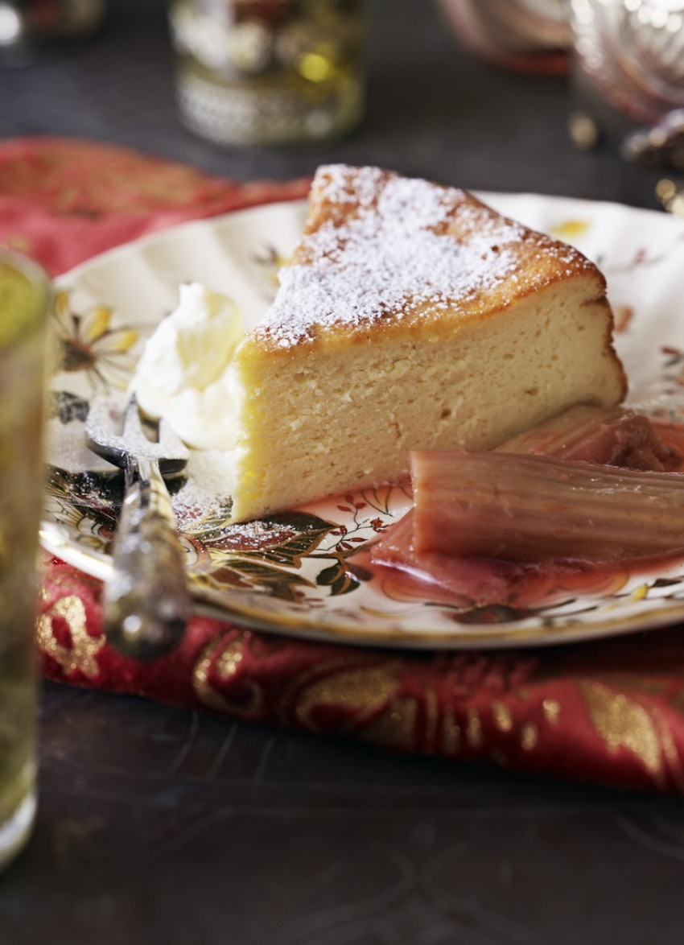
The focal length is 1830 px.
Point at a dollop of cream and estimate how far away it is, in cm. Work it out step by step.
Position in the image: (193, 368)
Opposite edges: (189, 445), (199, 282)
Size in pixels = sqrt((199 - 189)^2 + (445 - 282)^2) = 163 px
Actual size: about 4.7 cm
Distance from the camera = focal length * actual size / size in pixels = 1830 * 4.7 / 163 = 52.8 cm
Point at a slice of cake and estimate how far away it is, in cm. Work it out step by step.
Position in the image: (411, 338)
Opposite edges: (238, 418), (590, 262)
Size in pixels = sqrt((590 - 238)^2 + (418 - 262)^2) = 385 px
Actual size: about 10.8 cm
Distance from the camera = focal length * actual size / size in pixels = 1830 * 10.8 / 385 = 51.3 cm
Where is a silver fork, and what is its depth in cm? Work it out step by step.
Position in the image: (142, 535)
Opposite edges: (131, 399), (152, 658)
Size in pixels = sqrt((152 - 131)^2 + (658 - 399)^2) = 260 px
Actual size: about 5.9 cm
Distance from the camera = focal length * actual size / size in pixels = 1830 * 5.9 / 260 = 41.5 cm
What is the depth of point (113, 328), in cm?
56.0
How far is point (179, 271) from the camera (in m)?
0.584
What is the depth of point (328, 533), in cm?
48.9
